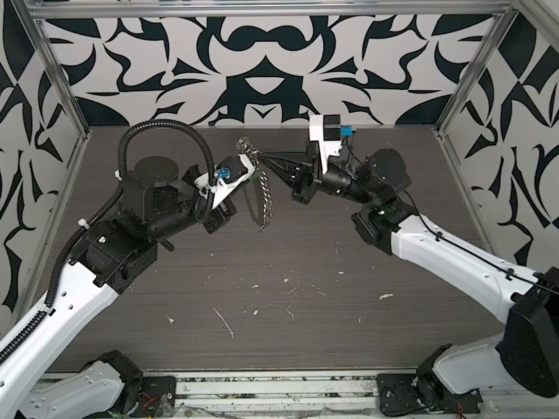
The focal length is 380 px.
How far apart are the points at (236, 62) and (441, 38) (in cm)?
56.5
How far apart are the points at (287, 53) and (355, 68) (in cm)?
21.3
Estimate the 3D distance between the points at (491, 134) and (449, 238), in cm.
66.3
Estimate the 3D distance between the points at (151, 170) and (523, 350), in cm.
49.0
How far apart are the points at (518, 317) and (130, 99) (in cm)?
108.2
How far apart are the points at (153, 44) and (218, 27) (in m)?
0.18
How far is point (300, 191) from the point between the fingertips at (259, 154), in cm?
9.0
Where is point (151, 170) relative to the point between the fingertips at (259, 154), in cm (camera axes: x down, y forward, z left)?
2.4, -14.1, 14.3
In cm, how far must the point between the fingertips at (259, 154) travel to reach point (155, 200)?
20.8
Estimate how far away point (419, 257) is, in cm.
55.8
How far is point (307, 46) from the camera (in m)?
1.06
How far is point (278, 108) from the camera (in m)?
1.22
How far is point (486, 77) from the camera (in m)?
1.07
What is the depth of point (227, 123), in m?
1.25
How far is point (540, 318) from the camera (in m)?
0.42
